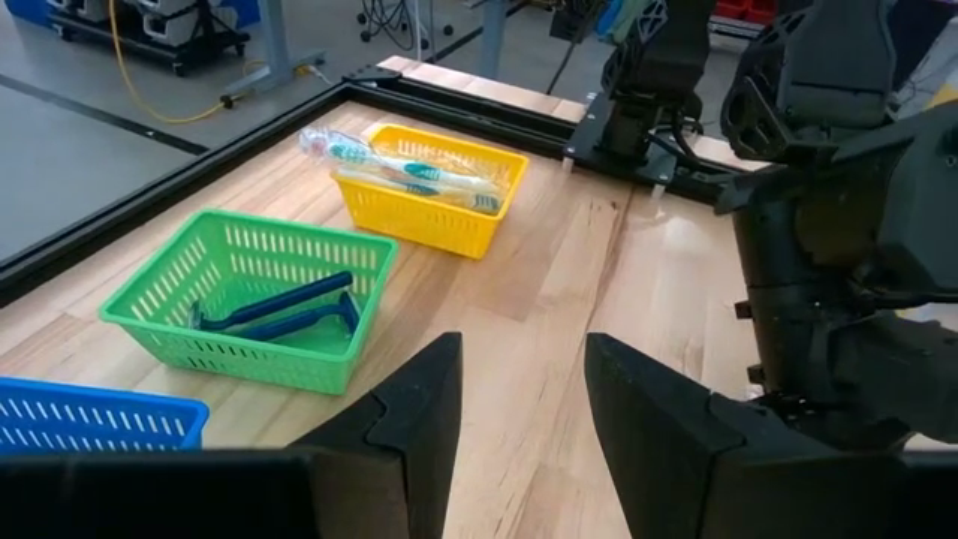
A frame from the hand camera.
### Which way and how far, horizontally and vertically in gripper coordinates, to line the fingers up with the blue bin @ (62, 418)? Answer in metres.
Left: 0.229 m, down: 0.100 m.

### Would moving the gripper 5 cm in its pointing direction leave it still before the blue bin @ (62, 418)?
Yes.

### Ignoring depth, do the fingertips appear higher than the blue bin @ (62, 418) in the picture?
Yes.

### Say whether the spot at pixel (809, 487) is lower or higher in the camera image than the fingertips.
Lower.

